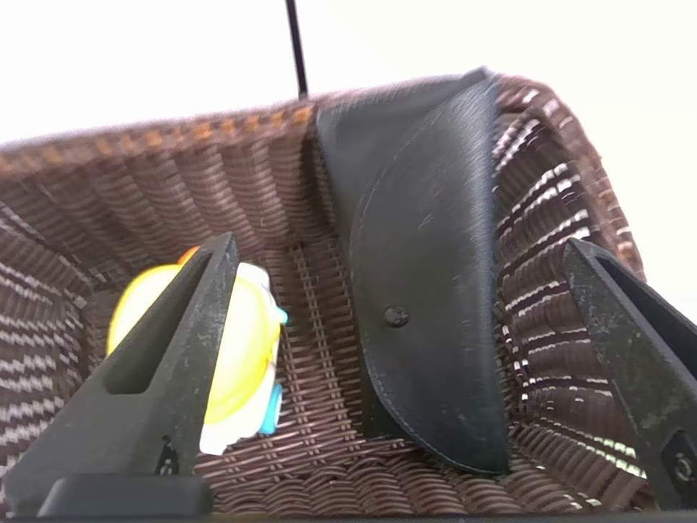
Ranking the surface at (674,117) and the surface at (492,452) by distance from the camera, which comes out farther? The surface at (674,117), by depth.
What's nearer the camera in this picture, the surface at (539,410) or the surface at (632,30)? I'd say the surface at (539,410).
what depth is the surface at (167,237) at That's 252 millimetres.
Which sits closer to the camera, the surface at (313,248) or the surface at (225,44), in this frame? The surface at (313,248), I think.
